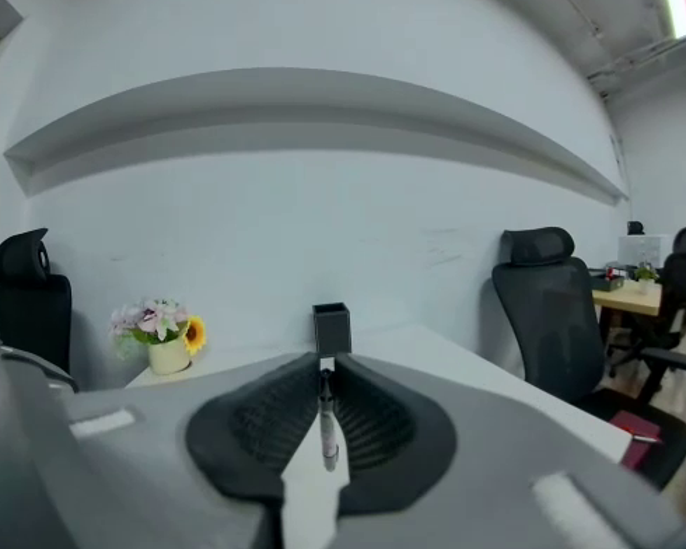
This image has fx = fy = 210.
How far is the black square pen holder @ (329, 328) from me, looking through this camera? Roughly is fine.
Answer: Around 0.51 meters
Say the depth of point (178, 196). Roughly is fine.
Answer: Around 0.46 meters
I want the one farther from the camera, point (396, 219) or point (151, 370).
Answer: Point (396, 219)
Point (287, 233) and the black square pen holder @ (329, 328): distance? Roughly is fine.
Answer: Around 0.27 meters
